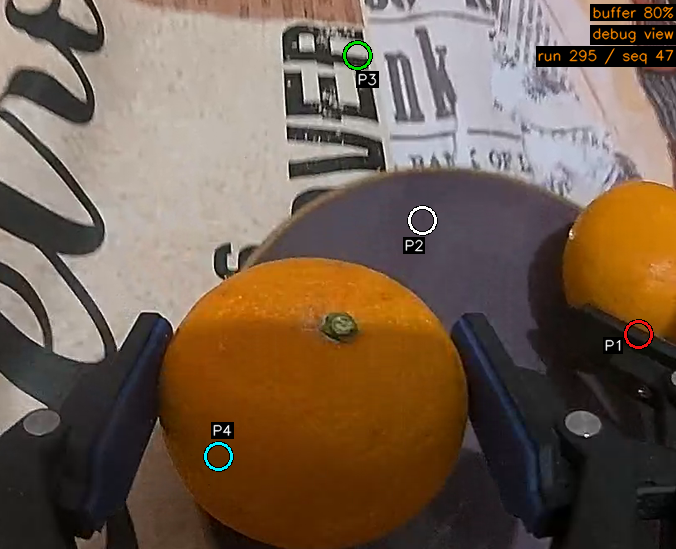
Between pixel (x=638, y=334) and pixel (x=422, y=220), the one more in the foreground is pixel (x=638, y=334).
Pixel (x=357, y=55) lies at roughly 9 inches from the camera.
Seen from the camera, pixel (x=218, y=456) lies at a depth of 3 inches.
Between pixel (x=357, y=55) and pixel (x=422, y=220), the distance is 4 inches.
